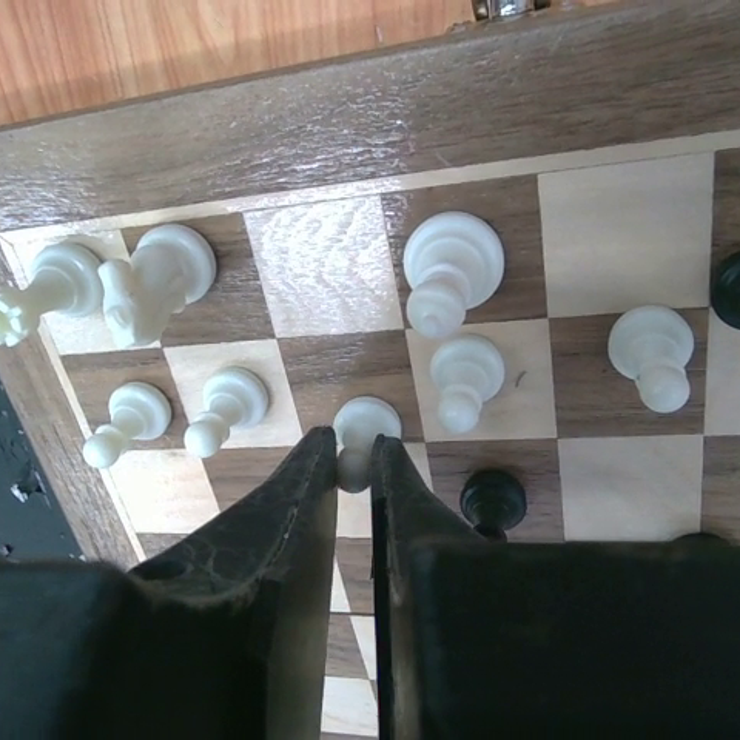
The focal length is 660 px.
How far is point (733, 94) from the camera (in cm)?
11.1
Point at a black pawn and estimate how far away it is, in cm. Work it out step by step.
Pixel: (492, 497)
Opposite edges: (470, 475), (516, 525)
Span in the image = √((516 − 470)² + (525 − 475)²) = 68 px
Physical span ≈ 1.6 cm
Depth = focal length × physical span / span in the image = 660 × 1.6 / 68 = 15.5 cm
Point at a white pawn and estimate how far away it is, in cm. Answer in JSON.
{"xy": [366, 418], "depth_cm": 15.5}
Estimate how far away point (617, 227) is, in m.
0.125
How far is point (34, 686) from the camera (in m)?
0.031
